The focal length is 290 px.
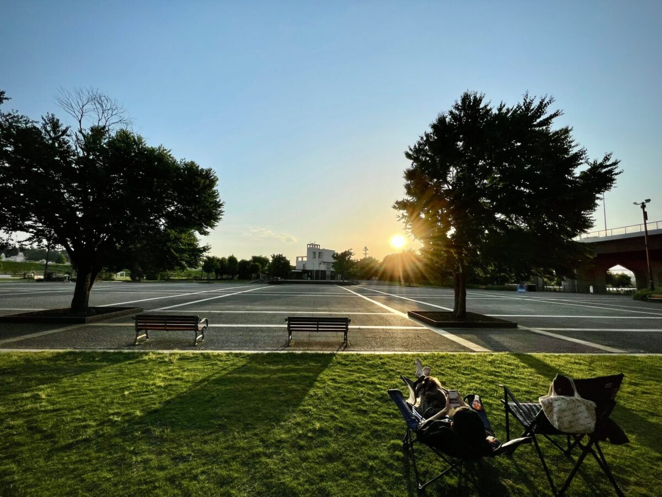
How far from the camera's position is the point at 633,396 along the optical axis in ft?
15.3

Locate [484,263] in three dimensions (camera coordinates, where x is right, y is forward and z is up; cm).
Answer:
(586, 1105, -58)

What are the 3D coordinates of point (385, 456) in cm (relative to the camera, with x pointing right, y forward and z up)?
(58, 311, -223)

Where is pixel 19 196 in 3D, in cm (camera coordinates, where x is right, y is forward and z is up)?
(-1087, 1009, 182)

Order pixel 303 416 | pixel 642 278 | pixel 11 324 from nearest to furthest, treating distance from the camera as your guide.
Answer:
pixel 303 416, pixel 11 324, pixel 642 278

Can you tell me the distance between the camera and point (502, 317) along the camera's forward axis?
43.8 feet

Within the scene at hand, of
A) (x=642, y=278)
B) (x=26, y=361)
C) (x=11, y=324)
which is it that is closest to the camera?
(x=26, y=361)

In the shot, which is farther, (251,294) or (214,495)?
(251,294)

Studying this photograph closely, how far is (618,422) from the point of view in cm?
385

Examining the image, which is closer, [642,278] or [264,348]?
[264,348]

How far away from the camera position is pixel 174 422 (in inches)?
146

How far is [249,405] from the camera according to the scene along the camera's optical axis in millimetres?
4203

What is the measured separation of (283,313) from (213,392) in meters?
9.03

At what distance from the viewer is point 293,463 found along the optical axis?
2963mm

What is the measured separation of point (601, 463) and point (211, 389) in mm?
4983

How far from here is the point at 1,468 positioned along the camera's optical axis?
2812 mm

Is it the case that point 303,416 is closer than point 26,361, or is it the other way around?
point 303,416

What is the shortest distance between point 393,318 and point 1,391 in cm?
1154

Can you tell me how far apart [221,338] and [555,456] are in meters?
7.82

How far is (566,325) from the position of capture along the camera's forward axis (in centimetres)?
1171

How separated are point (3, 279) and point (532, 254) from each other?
2462 inches

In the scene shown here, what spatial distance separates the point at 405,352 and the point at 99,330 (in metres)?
9.68

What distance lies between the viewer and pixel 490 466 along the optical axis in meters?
3.03
